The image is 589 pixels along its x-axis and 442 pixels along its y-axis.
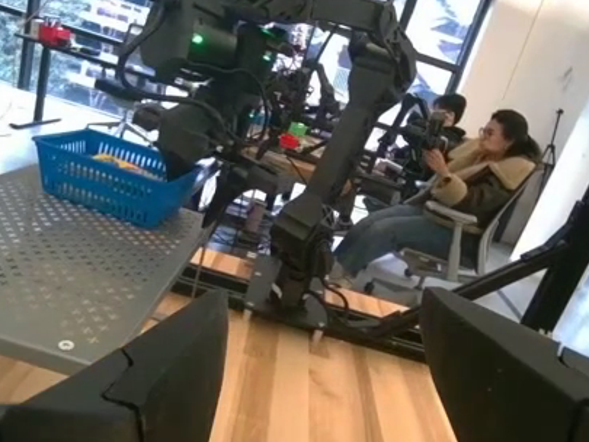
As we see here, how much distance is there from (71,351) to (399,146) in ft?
9.407

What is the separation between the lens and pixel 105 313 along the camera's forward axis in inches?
12.94

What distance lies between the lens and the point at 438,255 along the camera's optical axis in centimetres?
244.0

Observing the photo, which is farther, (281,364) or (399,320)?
(399,320)

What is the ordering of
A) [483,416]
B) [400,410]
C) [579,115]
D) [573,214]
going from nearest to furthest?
1. [483,416]
2. [400,410]
3. [573,214]
4. [579,115]

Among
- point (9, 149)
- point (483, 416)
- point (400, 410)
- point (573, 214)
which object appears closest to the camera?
point (483, 416)

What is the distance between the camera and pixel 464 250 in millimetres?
2398

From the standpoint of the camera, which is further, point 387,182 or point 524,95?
point 524,95

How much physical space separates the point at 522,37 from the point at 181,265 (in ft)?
14.280

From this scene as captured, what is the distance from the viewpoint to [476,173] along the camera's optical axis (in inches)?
90.97

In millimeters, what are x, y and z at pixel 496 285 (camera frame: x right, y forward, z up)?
(289, 675, -93)

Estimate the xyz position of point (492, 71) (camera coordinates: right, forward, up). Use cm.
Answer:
(169.8, 406.7, 128.0)

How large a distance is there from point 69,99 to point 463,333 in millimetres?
4938

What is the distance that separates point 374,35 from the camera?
1.882 feet

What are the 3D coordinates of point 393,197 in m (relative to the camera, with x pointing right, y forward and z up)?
(0.551, 2.648, 0.133)

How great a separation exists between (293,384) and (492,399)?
0.522 metres

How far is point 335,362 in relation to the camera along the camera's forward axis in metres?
0.643

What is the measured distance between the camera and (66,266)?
37.2 cm

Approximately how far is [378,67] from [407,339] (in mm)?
409

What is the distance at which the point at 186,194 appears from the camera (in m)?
0.530

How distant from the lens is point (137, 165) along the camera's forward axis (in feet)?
1.802

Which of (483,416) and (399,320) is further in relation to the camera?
(399,320)

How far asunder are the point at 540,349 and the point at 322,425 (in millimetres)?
491
